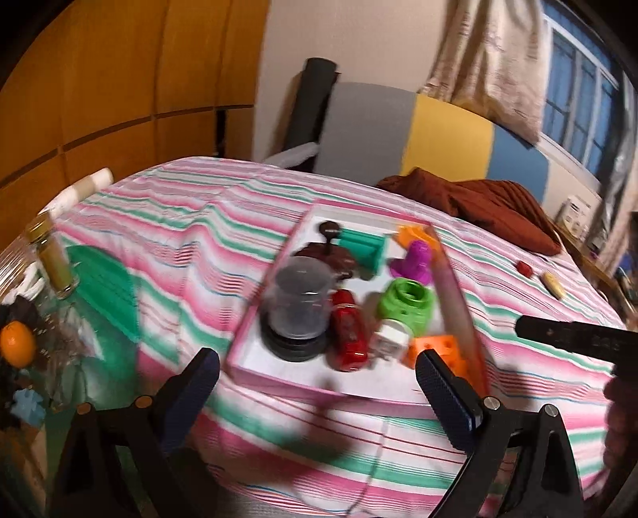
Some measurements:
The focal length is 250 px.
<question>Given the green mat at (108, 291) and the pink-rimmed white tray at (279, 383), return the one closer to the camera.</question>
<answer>pink-rimmed white tray</answer>
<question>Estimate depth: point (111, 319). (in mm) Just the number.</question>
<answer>176</answer>
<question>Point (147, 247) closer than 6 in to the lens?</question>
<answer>Nope.</answer>
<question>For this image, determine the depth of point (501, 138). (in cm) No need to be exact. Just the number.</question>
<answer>72</answer>
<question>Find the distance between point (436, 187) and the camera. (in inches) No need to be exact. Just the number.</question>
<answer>20</answer>
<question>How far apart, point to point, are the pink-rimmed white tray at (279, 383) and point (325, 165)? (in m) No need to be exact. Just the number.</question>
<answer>1.05</answer>
